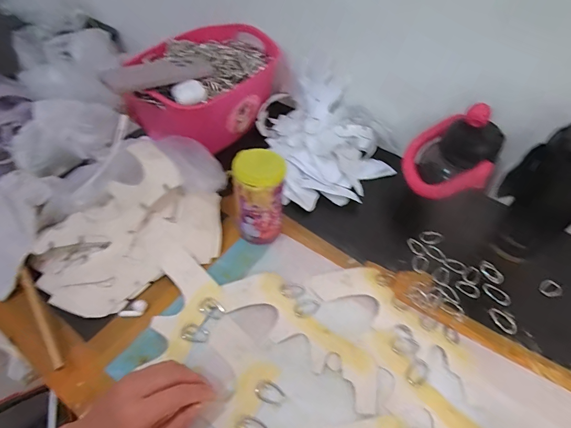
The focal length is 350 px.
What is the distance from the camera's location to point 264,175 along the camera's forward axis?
43.3 centimetres

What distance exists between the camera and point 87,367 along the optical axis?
40.3 centimetres

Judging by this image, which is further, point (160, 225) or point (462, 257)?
point (462, 257)

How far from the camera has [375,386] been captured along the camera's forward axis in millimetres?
390

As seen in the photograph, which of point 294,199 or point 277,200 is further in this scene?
point 294,199

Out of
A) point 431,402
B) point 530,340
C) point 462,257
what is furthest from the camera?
point 462,257

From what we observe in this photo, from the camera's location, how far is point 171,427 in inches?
13.00

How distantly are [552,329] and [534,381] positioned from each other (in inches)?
4.85

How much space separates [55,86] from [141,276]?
565mm

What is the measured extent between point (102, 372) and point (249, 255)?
223 mm

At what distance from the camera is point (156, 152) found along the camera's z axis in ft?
1.636

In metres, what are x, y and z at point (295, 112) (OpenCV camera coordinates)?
(0.019, -0.201, 0.698)

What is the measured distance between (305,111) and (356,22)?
17.4cm

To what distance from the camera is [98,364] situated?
15.95 inches

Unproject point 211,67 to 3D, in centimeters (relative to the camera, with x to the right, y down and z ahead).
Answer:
(-12.7, -25.1, 60.6)

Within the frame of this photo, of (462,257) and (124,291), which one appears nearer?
(124,291)

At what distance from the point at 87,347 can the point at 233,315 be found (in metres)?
0.174

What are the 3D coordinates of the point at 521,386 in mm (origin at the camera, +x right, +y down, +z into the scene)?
(267, 196, 400)

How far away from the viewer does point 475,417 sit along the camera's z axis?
14.92 inches

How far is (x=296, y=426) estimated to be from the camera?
0.370 m

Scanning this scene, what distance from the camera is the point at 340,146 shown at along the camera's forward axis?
61.3cm

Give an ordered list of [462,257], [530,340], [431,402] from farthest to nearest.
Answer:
1. [462,257]
2. [530,340]
3. [431,402]

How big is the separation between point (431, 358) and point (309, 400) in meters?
0.152
